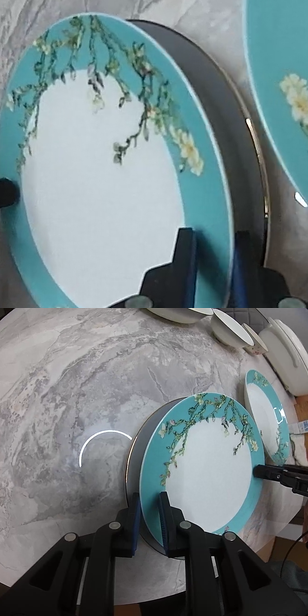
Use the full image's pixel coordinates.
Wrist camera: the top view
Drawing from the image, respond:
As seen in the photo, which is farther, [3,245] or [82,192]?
[3,245]

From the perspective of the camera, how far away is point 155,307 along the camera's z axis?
0.249ft

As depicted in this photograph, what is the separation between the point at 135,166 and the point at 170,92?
45 millimetres

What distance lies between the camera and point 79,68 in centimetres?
17.7

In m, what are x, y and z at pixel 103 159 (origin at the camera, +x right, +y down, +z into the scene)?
(-0.026, 0.003, 0.174)

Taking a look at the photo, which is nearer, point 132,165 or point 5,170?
point 132,165

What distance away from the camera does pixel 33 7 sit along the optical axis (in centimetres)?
26.4

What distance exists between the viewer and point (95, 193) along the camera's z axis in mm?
181

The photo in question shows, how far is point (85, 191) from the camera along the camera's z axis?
0.186 metres

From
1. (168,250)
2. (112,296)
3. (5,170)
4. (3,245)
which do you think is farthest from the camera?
(3,245)

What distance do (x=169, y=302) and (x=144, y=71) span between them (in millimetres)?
93

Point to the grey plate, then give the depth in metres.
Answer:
(210,79), 0.128 metres

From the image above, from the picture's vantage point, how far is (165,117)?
13.6 cm

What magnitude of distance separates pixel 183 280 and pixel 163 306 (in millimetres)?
12

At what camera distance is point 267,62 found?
4.54 inches

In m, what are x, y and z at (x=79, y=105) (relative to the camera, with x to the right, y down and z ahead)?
(-0.041, -0.026, 0.182)

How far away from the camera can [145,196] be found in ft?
0.513

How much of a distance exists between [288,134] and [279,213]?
0.036 meters
